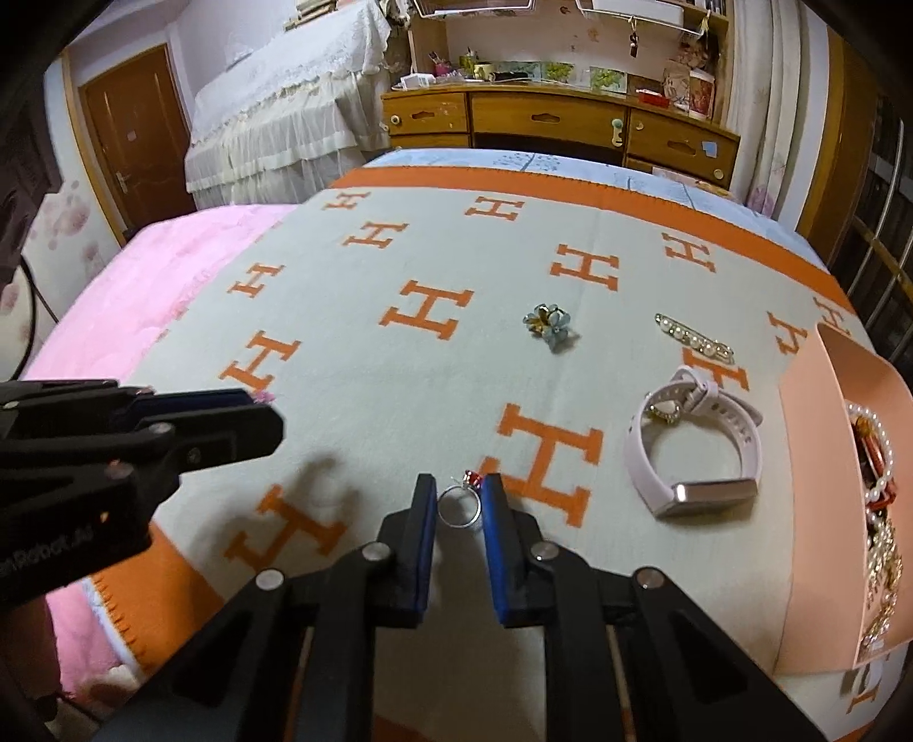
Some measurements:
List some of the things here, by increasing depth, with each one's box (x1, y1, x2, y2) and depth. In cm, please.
- pink smartwatch: [624, 366, 762, 517]; 12.9 cm
- pearl brooch: [655, 314, 734, 364]; 16.0 cm
- wooden desk: [383, 83, 740, 188]; 70.6 cm

